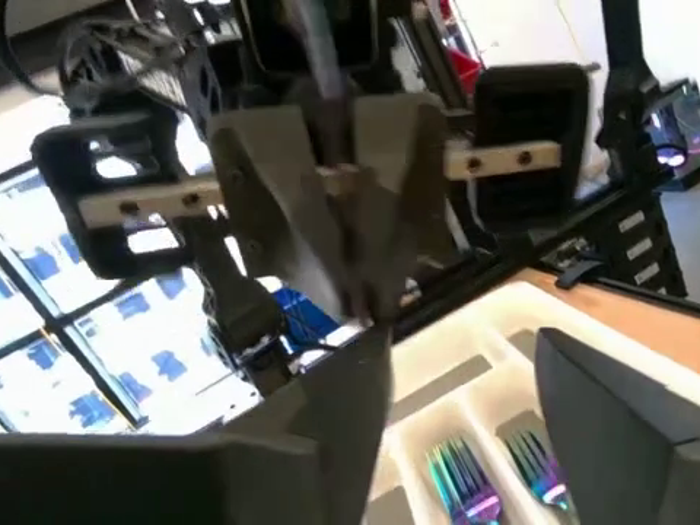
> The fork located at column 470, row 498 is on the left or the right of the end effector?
right
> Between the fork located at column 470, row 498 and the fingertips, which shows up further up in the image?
the fingertips
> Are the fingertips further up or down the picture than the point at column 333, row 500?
up
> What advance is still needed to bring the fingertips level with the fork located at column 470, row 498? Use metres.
0.15
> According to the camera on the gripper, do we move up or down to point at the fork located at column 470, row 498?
down
